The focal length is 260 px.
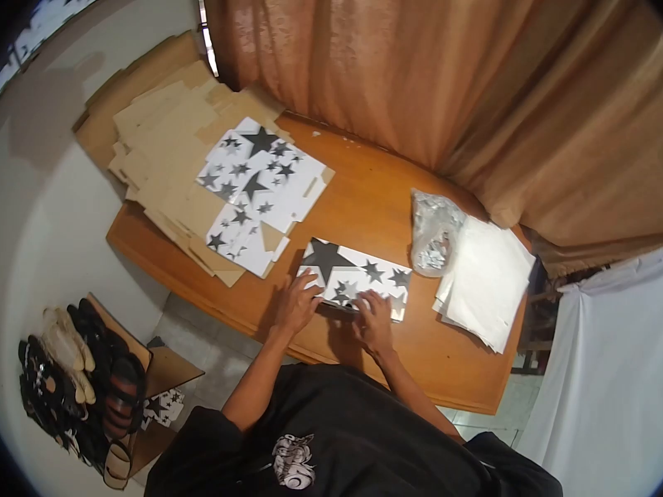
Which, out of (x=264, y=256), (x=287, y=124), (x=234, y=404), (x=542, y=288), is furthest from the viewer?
(x=542, y=288)

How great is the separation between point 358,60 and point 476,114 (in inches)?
14.06

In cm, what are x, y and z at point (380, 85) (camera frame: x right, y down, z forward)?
(13.0, -45.2, 59.3)

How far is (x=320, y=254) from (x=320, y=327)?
20.3 centimetres

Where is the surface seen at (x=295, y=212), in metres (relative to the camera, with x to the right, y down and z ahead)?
(-0.106, -0.106, 0.751)

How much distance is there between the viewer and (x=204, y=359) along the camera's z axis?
47.47 inches

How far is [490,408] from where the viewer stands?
611mm

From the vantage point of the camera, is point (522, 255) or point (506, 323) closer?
point (506, 323)

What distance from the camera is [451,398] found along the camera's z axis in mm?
610

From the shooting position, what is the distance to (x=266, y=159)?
2.450 feet

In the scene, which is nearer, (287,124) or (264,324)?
(264,324)

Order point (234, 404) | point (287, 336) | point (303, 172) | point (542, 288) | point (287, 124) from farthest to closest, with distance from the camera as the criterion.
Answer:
point (542, 288), point (287, 124), point (303, 172), point (287, 336), point (234, 404)

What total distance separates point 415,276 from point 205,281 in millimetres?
620

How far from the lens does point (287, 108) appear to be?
34.00 inches

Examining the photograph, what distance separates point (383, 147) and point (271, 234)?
506mm

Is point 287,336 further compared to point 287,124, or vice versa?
point 287,124

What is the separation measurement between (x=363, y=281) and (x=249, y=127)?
594 millimetres

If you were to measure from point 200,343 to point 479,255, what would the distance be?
1419 mm

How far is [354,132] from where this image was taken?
0.88 metres

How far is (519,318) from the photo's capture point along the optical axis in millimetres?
707

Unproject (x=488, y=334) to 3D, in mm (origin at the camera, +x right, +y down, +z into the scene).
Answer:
(492, 273, 663)

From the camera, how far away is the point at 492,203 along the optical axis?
73.8 centimetres

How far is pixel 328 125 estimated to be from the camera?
87.5cm
